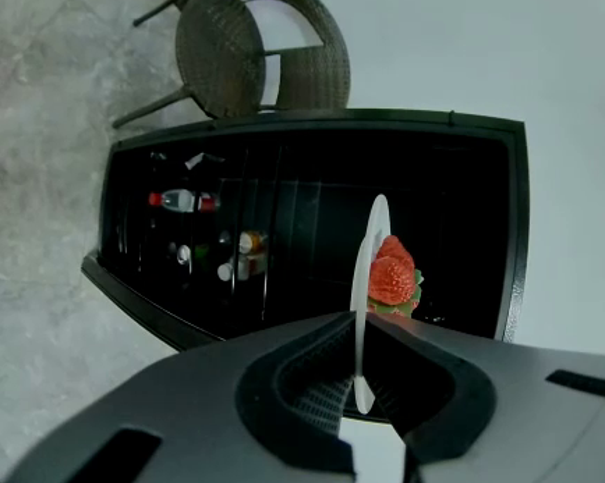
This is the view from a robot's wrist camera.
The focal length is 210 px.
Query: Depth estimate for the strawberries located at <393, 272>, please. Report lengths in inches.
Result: 4.5
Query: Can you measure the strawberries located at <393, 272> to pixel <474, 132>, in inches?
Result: 9.1
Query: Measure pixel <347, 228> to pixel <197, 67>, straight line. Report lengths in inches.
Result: 21.9
